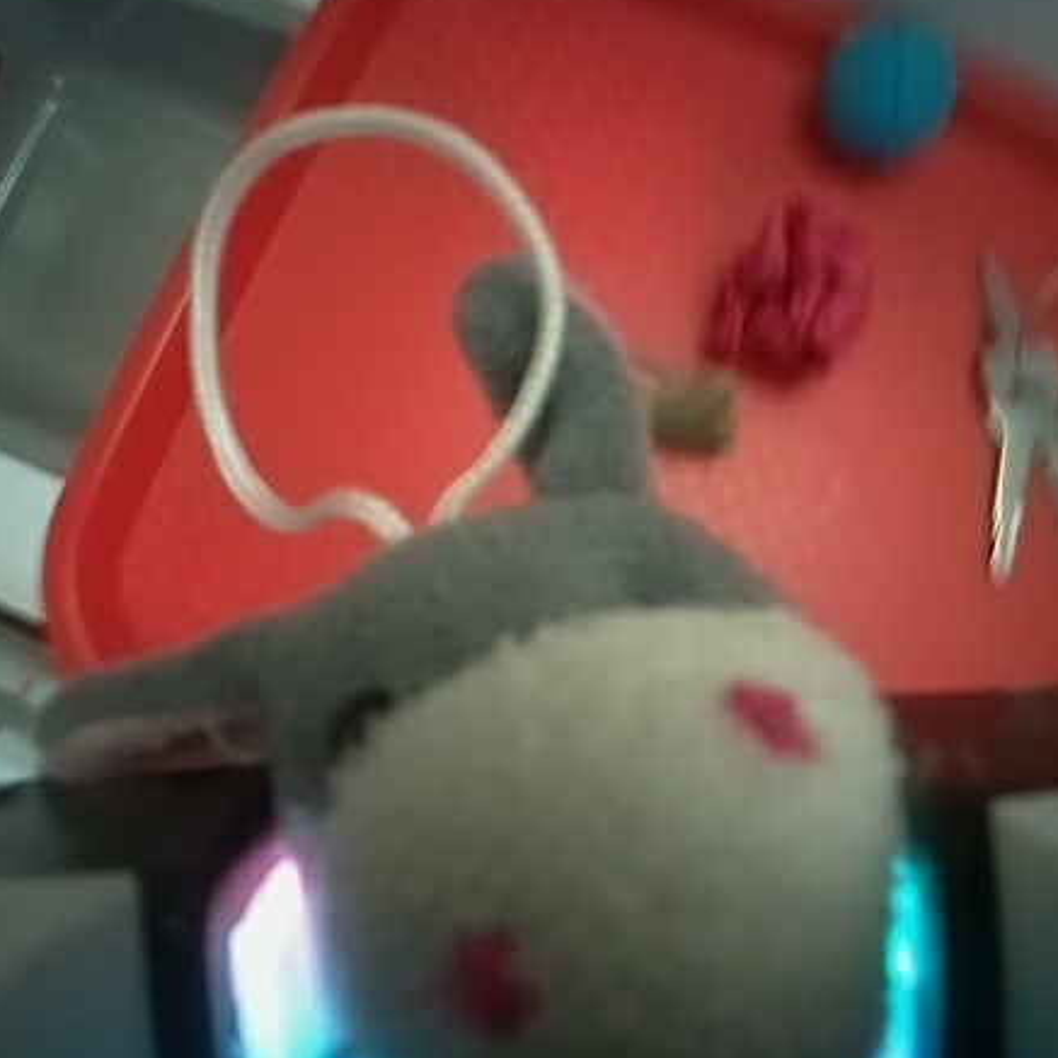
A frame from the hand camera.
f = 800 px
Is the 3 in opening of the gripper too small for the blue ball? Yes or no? no
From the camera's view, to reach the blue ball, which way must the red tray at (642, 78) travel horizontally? right
